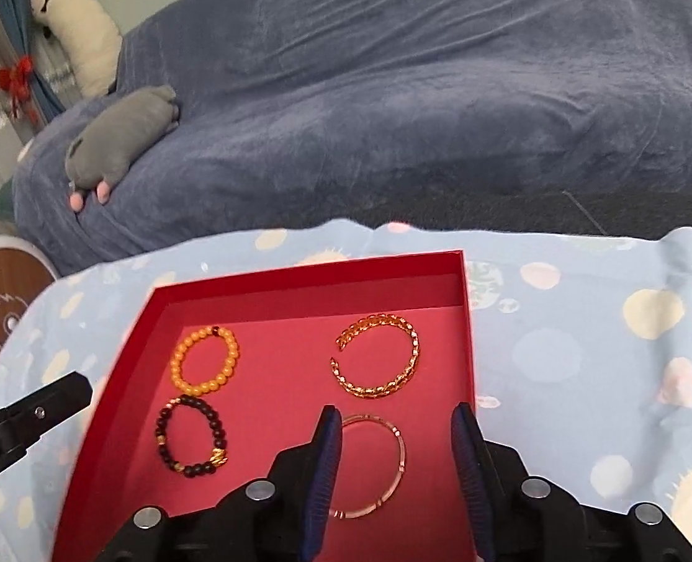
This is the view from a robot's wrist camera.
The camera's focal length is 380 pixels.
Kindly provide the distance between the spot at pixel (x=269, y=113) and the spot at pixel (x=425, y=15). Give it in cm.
approximately 50.0 cm

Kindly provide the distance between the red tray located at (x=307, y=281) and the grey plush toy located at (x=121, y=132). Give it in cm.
approximately 103.6 cm

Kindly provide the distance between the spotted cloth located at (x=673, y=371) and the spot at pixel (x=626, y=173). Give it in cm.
approximately 65.5 cm

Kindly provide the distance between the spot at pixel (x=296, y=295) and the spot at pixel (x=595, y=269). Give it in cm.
approximately 21.9 cm

